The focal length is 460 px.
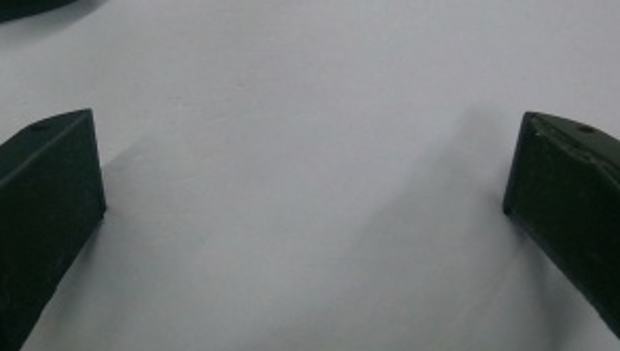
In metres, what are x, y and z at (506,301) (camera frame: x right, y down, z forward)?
(0.040, 0.025, 0.098)

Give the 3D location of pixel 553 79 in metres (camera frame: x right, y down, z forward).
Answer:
(0.061, -0.025, 0.119)

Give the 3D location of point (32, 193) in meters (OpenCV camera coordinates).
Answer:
(-0.042, 0.003, 0.066)

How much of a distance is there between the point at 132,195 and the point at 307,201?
0.126 ft

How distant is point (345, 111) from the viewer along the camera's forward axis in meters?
0.111

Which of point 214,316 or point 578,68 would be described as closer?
point 214,316

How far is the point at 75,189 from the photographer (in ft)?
0.256

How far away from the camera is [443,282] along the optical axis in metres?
0.098

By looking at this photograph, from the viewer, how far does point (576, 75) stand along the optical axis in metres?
0.120

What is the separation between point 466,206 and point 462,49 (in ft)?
0.139

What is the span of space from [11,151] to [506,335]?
0.316ft

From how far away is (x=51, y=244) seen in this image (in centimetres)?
7.1

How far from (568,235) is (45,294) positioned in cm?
8.5

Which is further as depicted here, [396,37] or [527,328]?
[396,37]

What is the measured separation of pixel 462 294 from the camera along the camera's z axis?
0.320 feet

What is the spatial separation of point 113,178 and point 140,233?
14 millimetres

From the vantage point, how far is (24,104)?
103 millimetres

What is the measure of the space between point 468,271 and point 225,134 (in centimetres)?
6.1

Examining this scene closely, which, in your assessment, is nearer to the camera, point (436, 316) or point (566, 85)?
point (436, 316)

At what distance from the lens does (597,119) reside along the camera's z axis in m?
0.116

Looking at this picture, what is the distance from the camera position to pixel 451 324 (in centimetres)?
9.5
